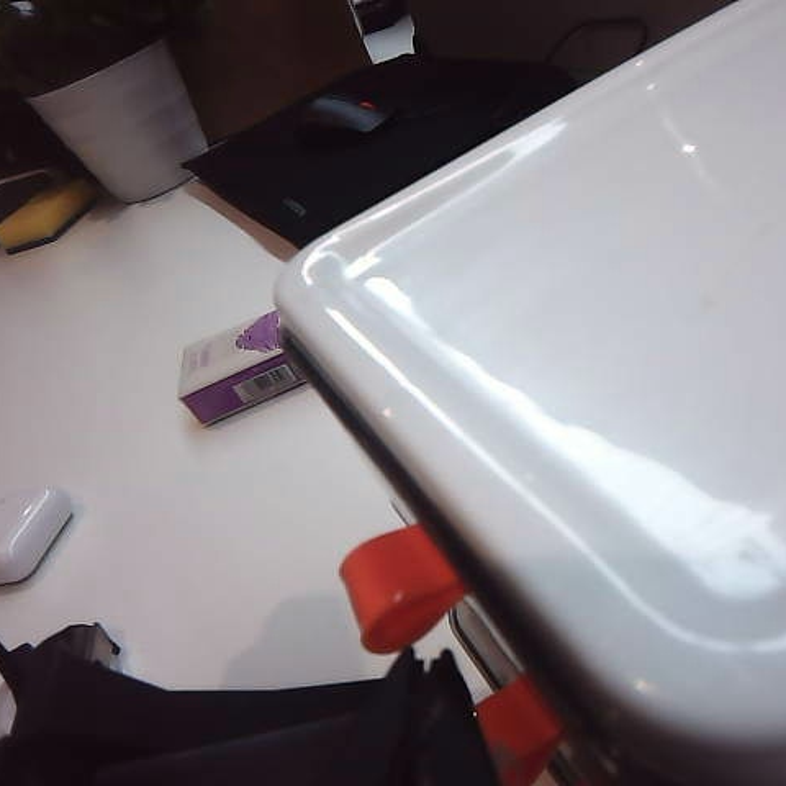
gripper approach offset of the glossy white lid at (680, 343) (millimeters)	25
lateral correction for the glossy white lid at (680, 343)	right
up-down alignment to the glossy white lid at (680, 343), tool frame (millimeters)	up by 36
